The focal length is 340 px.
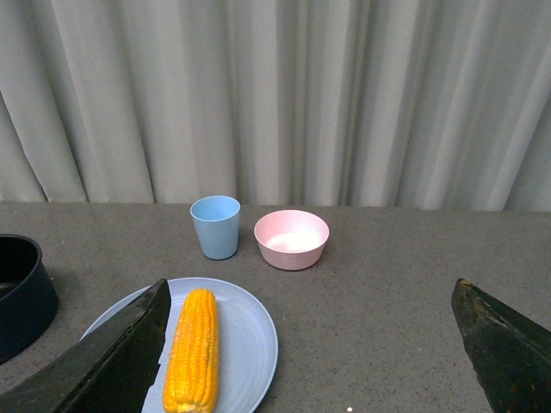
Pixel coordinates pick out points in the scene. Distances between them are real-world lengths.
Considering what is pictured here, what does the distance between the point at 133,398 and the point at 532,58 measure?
73.0cm

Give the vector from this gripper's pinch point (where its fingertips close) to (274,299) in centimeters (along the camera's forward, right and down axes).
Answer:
(37.7, -1.0, 10.2)

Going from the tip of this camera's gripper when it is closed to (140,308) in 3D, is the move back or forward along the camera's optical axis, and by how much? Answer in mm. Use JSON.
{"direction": "back", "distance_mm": 17}

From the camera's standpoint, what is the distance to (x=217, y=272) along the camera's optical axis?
0.528 m

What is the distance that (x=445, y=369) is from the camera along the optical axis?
1.256 feet

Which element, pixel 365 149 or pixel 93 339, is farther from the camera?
pixel 365 149

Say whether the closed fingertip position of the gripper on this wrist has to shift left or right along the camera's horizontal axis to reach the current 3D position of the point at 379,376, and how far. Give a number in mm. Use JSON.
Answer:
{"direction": "right", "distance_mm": 106}

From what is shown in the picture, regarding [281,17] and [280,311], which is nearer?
[280,311]

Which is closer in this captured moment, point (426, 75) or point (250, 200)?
point (426, 75)

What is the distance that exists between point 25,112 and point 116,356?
69.4 cm

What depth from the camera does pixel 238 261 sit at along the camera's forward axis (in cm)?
55.0

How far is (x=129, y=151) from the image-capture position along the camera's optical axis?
2.145 ft

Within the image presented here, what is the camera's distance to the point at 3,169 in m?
0.677

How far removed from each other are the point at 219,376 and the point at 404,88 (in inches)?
21.31

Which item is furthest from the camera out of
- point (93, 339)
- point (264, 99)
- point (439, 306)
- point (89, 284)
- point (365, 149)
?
point (365, 149)

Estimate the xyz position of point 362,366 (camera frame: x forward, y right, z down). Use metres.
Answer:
(0.386, 0.098, 0.177)

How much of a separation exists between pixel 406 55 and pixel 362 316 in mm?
432

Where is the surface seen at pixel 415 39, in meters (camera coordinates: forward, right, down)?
(0.563, 0.231, -0.284)

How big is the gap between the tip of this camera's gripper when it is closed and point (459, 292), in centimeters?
4.4

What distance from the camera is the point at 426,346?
409mm

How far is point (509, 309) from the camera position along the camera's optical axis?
8.4 cm

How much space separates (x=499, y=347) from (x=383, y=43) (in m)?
0.606

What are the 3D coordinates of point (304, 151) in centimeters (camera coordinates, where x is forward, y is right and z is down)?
(69.4, 5.7, -11.9)

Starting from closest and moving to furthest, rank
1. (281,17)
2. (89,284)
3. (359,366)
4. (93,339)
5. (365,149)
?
(93,339) → (359,366) → (89,284) → (281,17) → (365,149)

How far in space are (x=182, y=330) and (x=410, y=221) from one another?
0.472 m

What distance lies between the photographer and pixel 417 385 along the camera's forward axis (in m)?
0.367

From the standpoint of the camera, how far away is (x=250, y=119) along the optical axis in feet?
2.117
